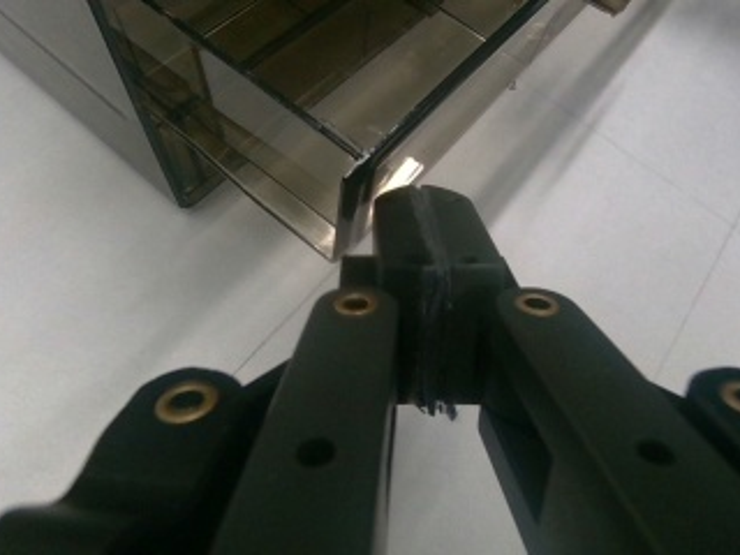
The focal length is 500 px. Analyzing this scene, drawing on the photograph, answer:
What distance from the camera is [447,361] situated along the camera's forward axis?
0.088m

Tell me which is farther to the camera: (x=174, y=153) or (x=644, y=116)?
(x=644, y=116)

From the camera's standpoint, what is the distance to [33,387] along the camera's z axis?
0.125 meters

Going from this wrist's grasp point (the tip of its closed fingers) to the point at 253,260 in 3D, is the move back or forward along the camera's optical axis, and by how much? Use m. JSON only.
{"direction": "forward", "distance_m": 0.037}

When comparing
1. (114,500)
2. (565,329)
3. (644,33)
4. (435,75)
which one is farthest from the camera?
(644,33)

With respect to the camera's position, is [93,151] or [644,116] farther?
[644,116]

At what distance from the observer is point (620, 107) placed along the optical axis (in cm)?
18.4

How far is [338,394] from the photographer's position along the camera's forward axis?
0.201 feet

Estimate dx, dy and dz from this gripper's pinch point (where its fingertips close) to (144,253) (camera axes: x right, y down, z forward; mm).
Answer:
(-71, -2, 34)

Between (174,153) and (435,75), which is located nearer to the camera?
(174,153)

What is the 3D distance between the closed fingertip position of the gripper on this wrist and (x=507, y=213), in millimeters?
66

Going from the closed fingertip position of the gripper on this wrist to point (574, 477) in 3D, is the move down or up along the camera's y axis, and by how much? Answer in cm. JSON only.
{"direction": "down", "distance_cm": 2.7}

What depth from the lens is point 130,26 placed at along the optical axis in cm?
9.2

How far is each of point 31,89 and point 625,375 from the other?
0.183 meters

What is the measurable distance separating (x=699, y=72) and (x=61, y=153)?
23.4 cm

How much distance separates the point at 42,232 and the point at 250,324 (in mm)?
64

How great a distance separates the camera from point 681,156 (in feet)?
0.586

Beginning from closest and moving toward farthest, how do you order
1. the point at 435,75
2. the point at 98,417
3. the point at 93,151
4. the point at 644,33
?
the point at 98,417 → the point at 93,151 → the point at 435,75 → the point at 644,33

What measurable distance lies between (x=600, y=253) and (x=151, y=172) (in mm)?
136

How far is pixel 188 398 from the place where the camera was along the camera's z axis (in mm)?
63

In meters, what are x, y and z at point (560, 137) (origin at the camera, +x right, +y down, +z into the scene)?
(0.067, -0.049, 0.175)

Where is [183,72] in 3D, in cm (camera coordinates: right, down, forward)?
(-3.8, -4.2, 10.4)

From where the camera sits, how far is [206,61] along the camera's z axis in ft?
0.318

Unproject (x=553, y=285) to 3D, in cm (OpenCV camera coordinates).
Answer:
(5.6, 0.2, 15.2)

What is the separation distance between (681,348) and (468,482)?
79 mm

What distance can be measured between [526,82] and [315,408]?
165 mm

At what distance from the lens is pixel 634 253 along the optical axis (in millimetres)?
160
